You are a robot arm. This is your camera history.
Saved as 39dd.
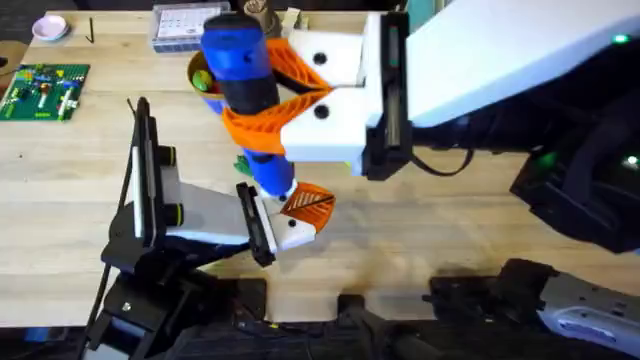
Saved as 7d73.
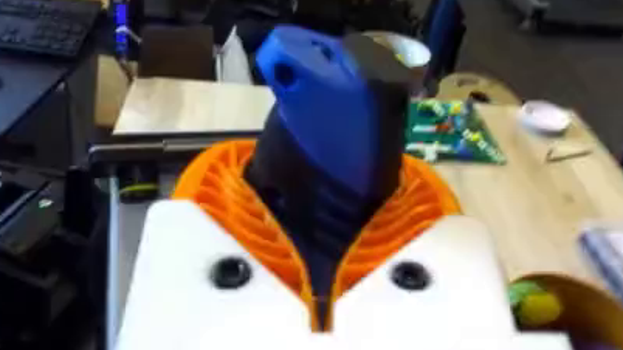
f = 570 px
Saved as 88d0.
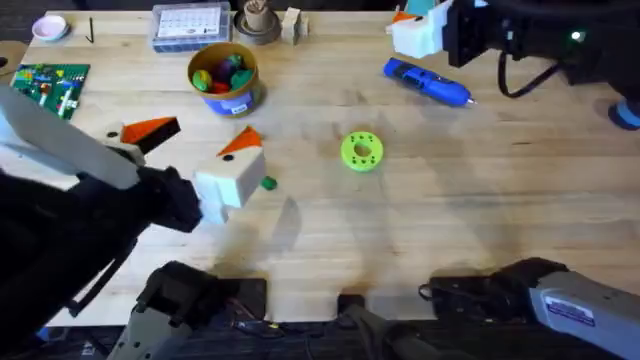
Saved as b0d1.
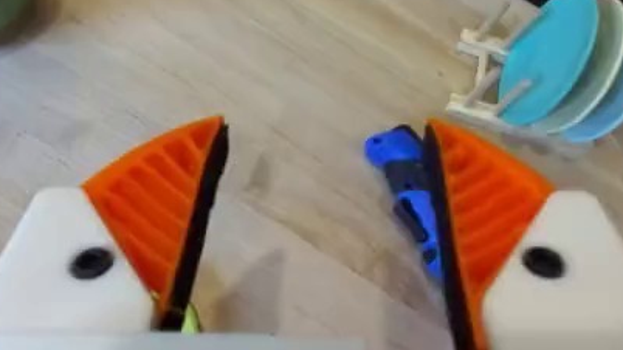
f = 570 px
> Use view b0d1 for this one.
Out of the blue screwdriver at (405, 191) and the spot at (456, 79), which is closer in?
blue screwdriver at (405, 191)
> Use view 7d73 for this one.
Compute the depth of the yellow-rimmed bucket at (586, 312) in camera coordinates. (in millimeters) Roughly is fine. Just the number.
555
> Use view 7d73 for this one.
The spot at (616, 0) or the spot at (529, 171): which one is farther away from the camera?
spot at (616, 0)
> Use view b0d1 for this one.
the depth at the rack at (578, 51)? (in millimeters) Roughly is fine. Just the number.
397
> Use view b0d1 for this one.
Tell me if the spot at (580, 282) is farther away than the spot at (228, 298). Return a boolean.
False
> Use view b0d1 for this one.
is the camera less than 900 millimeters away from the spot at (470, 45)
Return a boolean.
True
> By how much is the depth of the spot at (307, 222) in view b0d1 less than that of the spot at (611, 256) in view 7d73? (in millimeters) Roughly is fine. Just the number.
248
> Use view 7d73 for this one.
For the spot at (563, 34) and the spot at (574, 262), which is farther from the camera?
spot at (563, 34)
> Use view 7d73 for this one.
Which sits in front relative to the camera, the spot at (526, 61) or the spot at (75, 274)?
spot at (75, 274)
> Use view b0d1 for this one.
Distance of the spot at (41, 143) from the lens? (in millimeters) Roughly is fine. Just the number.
440
